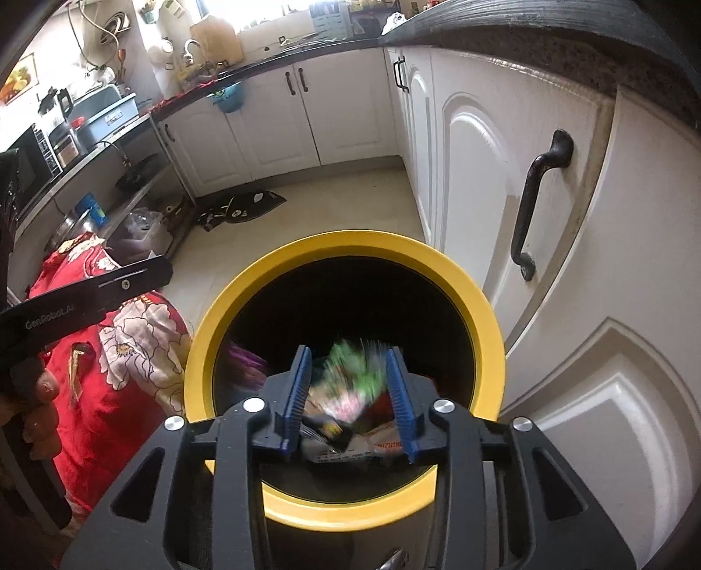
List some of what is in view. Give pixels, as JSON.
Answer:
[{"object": "green wrapper", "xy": [355, 373]}]

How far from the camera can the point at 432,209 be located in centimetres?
63.5

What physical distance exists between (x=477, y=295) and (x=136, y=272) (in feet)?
0.777

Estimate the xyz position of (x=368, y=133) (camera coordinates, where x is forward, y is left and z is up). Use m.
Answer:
(1.176, -0.097, 0.768)

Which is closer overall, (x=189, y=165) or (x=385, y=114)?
(x=385, y=114)

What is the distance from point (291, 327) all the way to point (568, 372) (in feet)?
0.971

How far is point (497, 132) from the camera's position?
19.2 cm

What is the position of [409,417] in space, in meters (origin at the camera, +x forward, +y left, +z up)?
(0.074, -0.019, -0.039)

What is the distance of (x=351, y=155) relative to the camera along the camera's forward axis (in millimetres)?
1285

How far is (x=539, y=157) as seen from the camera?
0.384 feet

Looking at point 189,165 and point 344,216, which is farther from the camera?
point 189,165

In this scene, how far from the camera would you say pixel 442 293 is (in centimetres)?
23.6

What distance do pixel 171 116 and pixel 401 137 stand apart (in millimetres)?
1232

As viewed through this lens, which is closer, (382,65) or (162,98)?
(382,65)

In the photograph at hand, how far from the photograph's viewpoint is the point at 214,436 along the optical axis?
0.066m

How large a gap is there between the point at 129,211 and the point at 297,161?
36.43 inches

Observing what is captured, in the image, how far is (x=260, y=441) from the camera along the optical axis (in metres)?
0.065

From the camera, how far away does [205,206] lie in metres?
1.475
